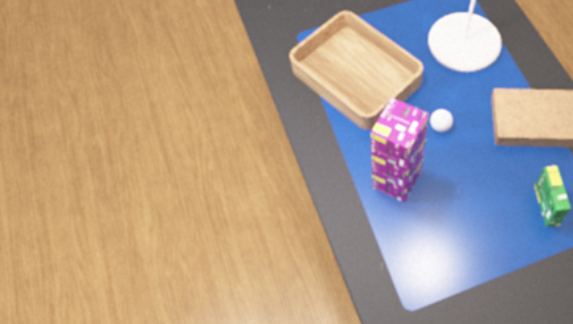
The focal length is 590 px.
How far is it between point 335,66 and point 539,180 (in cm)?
47.8

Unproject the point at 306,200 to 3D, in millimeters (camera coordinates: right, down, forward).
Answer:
(62, 114, 1815)

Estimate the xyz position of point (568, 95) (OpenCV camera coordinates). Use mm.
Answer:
(554, -129, 1094)

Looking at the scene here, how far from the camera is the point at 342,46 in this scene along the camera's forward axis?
1262 millimetres

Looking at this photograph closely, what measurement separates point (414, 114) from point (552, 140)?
333 millimetres

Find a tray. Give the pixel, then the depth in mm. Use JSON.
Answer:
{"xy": [356, 68], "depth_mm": 1231}

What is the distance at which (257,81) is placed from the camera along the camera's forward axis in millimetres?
2045

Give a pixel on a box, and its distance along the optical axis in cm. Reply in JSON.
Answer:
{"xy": [398, 148], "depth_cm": 91.6}

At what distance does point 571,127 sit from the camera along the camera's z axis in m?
1.061

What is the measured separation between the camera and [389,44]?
119.7cm

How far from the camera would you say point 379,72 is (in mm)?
1218

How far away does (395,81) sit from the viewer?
1202mm

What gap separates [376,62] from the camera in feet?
4.037

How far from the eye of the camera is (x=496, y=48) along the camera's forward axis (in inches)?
46.81
